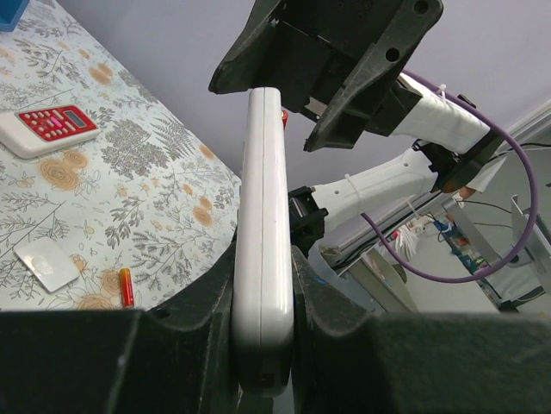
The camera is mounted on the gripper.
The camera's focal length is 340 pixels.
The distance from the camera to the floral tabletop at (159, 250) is 424 millimeters.
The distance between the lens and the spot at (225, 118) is 754 millimeters.
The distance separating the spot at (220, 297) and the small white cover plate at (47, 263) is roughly 279 millimeters.
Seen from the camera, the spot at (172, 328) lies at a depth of 41 millimeters.
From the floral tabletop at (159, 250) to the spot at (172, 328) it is 404 millimeters.
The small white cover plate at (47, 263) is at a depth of 297 millimeters.
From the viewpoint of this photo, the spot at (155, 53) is 704 millimeters away.
